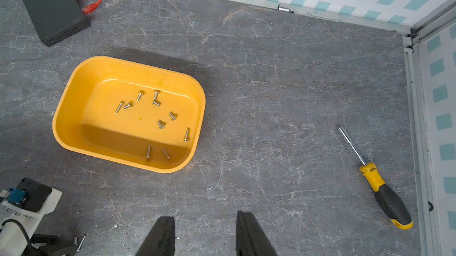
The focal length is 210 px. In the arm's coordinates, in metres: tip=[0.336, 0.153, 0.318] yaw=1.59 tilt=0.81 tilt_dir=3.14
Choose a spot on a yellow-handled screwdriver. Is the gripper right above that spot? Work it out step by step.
Yellow-handled screwdriver: pixel (383, 190)
Going straight down, the gripper lands at: (201, 204)
Offset right in the picture: about 0.319 m
Offset up in the picture: about 0.025 m
Picture right, in the arm's axes = (cos(yaw), sin(yaw)) = (cos(1.59), sin(1.59)) = (-0.019, 1.000)
Picture up, in the arm's axes = (-sin(yaw), cos(yaw)) = (-1.000, -0.019)
Move = offset right * picture right + offset up * picture up = 0.319 * (-0.019, 1.000) + 0.025 * (-1.000, -0.019) = (-0.031, 0.319) m
New position = tip + move = (0.336, 0.153) + (-0.031, 0.319) = (0.305, 0.472) m
Length of the move = sqrt((-0.031)^2 + 0.319^2) = 0.321 m
Lined up (within 0.02 m)? 0.321 >= 0.02, so no
